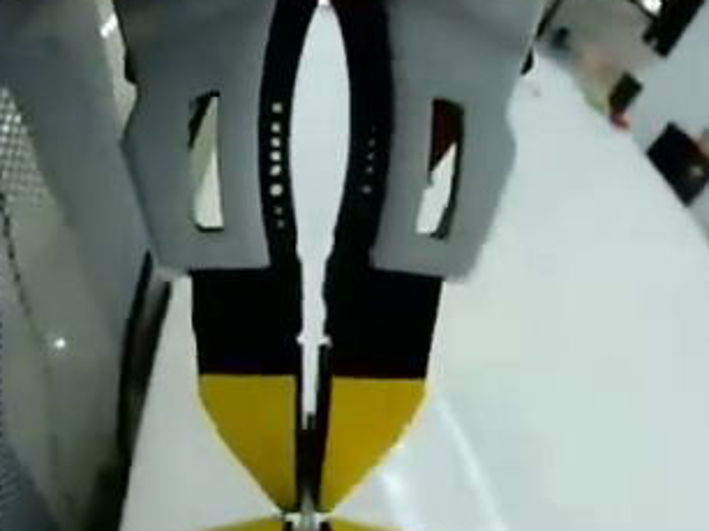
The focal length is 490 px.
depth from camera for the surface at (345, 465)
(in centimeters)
10.6 cm
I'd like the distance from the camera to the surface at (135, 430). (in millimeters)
193 mm
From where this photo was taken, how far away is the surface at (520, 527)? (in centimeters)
24.4 cm
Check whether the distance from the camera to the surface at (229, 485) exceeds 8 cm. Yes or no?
yes
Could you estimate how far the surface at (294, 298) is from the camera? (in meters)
0.097 m
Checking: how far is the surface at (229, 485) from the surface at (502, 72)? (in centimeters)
18.9 cm
